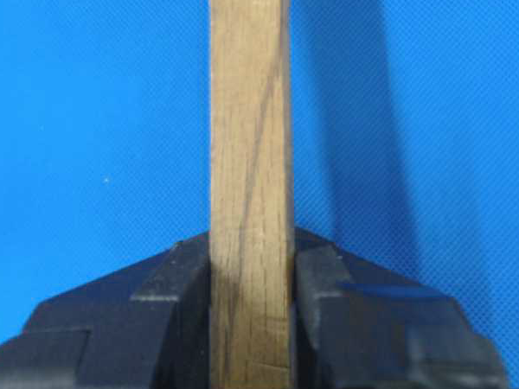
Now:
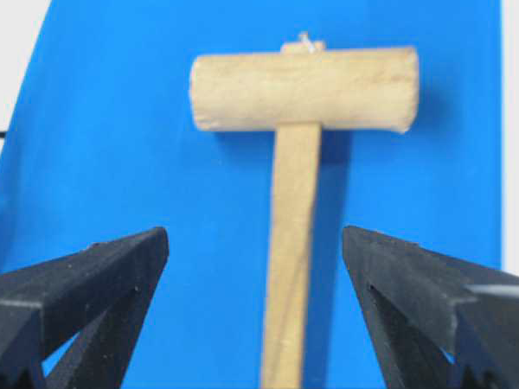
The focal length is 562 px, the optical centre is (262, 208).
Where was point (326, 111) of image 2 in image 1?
out of view
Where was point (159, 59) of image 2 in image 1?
out of view
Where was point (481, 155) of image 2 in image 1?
out of view
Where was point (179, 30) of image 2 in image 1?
out of view
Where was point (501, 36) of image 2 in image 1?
out of view
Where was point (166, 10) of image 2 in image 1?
out of view
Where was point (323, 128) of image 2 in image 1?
out of view
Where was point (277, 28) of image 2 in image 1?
out of view
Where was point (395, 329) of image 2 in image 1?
on the gripper
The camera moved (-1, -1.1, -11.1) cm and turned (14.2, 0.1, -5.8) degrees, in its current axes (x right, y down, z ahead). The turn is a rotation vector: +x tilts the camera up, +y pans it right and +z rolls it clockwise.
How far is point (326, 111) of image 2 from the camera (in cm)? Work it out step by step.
Match in image 1: out of view, so can't triangulate
Estimated depth ≈ 30.0 cm
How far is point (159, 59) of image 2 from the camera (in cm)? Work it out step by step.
Match in image 1: out of view, so can't triangulate
Estimated depth ≈ 36.4 cm
